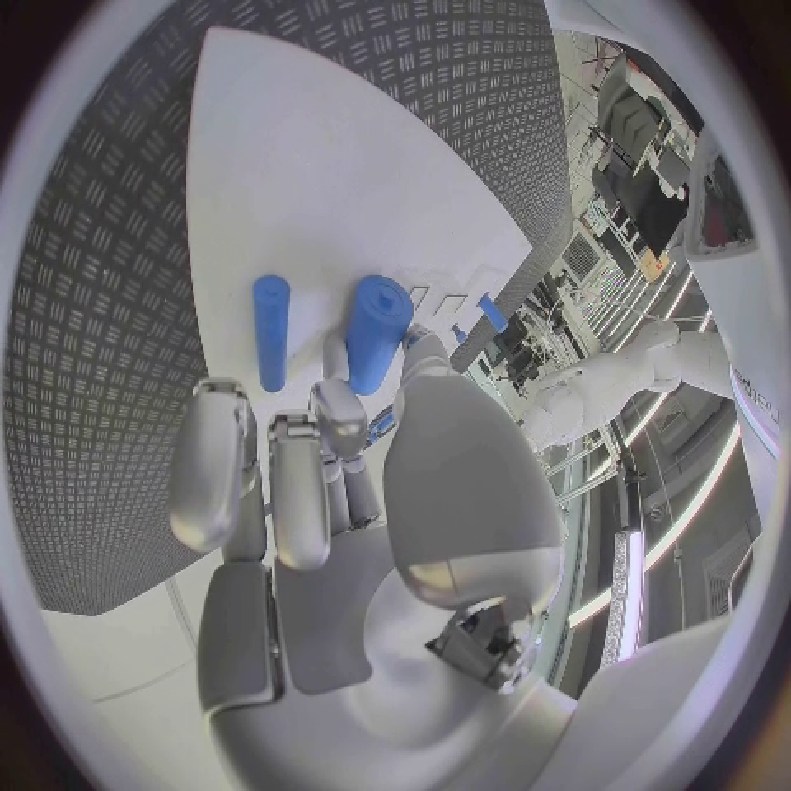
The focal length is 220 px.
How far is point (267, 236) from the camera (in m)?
0.07
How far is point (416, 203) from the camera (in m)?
0.10
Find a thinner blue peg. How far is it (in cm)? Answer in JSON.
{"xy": [271, 330], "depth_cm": 7.6}
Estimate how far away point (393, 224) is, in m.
0.10
